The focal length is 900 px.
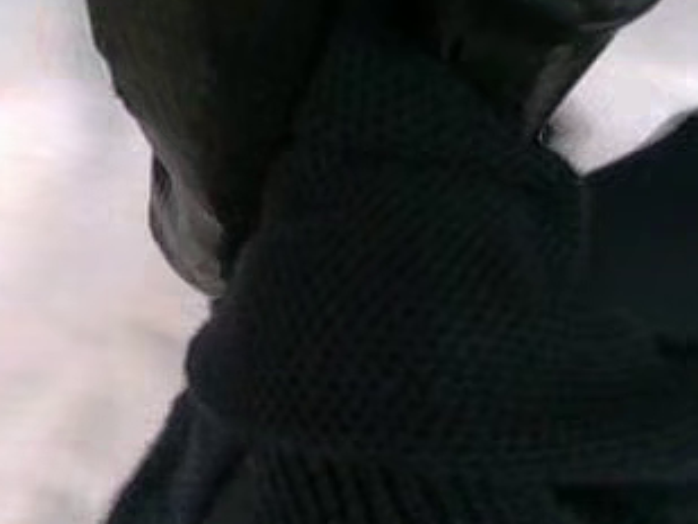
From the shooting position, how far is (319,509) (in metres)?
0.058

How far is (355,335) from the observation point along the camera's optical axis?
57 millimetres

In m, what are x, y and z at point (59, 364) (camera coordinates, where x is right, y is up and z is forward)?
(-0.254, -0.090, 0.767)

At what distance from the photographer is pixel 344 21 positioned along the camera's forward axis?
0.196 feet

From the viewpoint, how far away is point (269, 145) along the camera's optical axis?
64mm

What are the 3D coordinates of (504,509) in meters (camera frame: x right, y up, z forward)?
(0.010, -0.016, 0.057)

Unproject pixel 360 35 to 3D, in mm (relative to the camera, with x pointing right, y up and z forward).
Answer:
(1, 14, 60)

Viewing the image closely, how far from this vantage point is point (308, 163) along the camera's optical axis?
0.061 m

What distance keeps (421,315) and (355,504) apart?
1.3 centimetres

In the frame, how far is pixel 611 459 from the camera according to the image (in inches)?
2.43

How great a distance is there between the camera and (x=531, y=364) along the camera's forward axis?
59 millimetres

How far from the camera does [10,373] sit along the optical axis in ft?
2.515

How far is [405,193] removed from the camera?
5.9 centimetres
